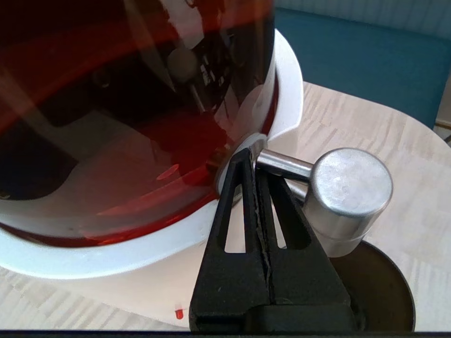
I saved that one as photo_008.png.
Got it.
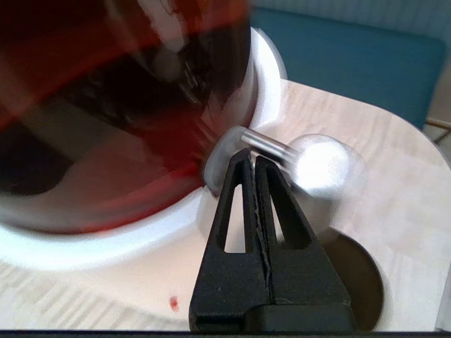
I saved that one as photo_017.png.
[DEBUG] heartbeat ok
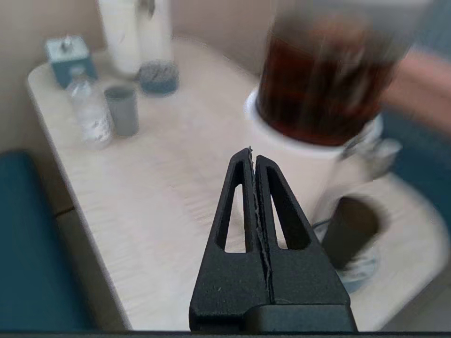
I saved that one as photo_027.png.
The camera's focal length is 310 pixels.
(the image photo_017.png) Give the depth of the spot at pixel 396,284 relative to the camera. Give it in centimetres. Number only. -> 32.6
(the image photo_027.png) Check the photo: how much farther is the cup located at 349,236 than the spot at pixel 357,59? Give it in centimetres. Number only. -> 7.7
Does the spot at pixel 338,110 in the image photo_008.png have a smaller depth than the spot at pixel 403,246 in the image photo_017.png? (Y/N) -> N
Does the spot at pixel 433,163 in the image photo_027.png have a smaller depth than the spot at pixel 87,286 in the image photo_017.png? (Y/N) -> N
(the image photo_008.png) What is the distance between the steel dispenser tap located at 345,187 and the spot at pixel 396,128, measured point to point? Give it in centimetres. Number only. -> 39.5
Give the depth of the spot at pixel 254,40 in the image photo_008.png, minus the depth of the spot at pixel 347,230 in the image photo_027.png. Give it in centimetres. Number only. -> -31.2
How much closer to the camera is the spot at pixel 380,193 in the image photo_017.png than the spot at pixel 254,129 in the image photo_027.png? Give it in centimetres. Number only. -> 8.4
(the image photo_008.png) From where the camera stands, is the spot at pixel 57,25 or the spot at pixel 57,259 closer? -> spot at pixel 57,25
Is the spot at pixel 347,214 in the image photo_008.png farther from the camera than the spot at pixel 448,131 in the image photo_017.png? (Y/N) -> N
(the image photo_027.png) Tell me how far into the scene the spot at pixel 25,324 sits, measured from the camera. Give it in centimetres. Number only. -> 71.6
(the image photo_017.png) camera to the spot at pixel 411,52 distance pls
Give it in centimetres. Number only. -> 94.0
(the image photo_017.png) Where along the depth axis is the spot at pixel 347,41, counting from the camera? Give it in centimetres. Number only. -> 101.2
